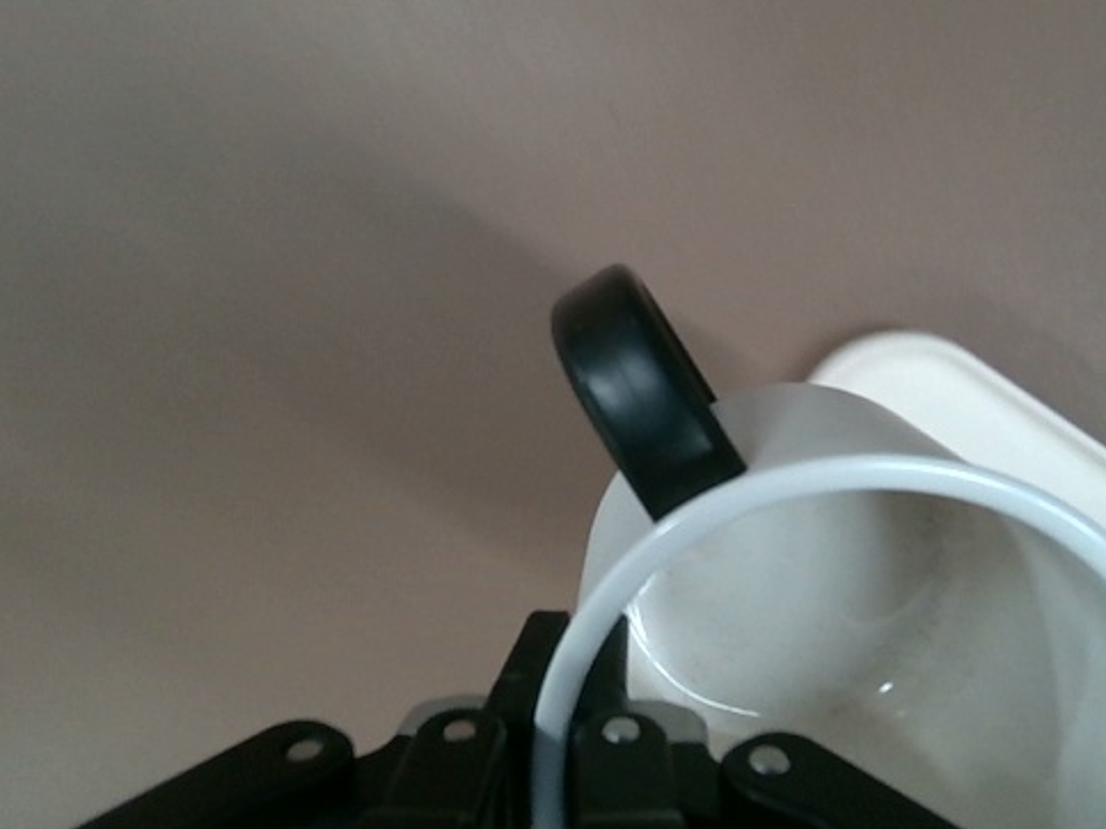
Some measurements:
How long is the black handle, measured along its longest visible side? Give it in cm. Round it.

4 centimeters

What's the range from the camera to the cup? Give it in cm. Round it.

20 centimeters

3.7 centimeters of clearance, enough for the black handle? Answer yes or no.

yes

